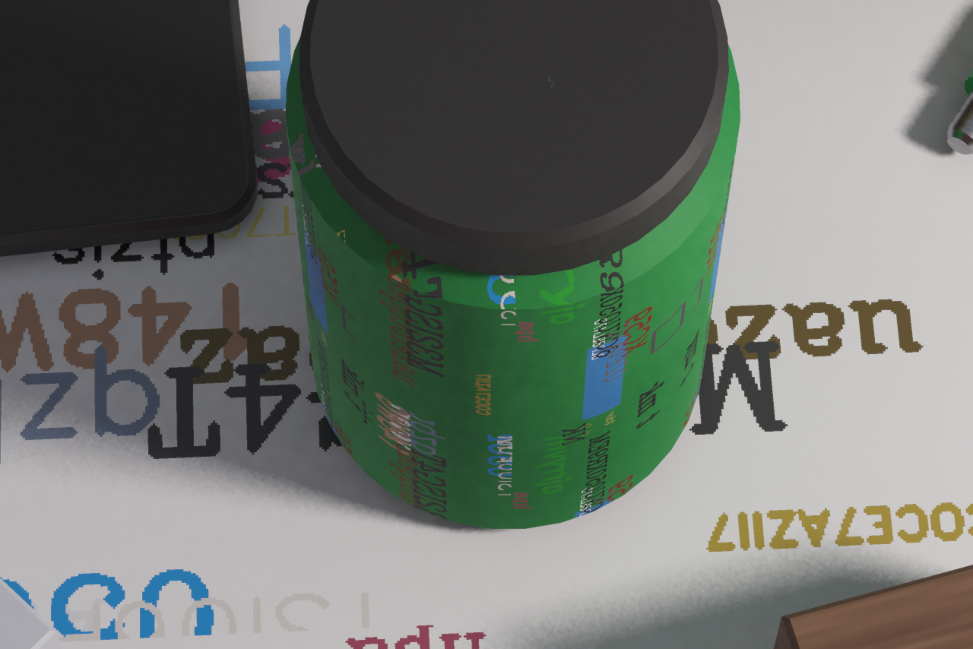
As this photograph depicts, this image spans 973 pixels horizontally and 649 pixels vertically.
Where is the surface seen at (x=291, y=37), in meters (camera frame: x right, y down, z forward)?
(-0.043, -0.063, 0.757)

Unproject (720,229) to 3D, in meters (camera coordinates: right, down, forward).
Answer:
(0.043, -0.018, 0.638)

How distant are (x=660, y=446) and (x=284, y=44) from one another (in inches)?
5.12

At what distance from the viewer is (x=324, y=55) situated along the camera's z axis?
603 millimetres

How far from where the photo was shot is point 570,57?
23.73 inches

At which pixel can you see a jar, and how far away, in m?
(510, 240), 0.589 m

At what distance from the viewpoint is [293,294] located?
732mm

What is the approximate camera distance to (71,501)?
2.338 ft

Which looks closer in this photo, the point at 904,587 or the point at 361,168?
the point at 361,168

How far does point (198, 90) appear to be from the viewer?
743mm

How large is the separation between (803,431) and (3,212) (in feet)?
0.57

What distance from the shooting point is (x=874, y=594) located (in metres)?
0.66

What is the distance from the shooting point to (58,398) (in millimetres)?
722

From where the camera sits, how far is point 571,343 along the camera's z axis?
62.1 centimetres

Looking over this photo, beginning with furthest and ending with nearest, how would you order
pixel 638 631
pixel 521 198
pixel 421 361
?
pixel 638 631, pixel 421 361, pixel 521 198

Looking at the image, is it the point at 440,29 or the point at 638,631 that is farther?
the point at 638,631

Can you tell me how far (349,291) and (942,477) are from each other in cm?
15.2

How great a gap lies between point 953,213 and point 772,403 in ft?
0.20
